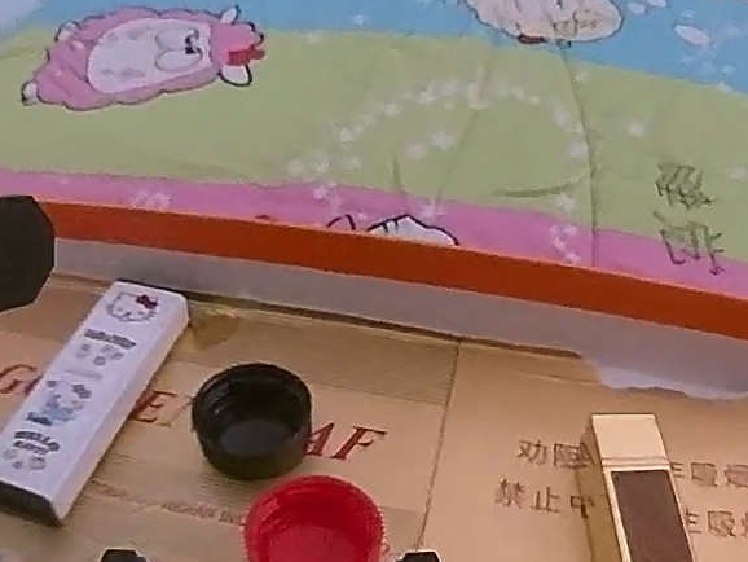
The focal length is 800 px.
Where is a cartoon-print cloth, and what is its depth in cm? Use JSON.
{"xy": [474, 73], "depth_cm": 32.5}
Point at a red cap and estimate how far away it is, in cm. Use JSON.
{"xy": [316, 534], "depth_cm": 18.1}
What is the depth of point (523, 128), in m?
0.295
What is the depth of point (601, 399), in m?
0.204
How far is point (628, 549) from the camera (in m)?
0.155
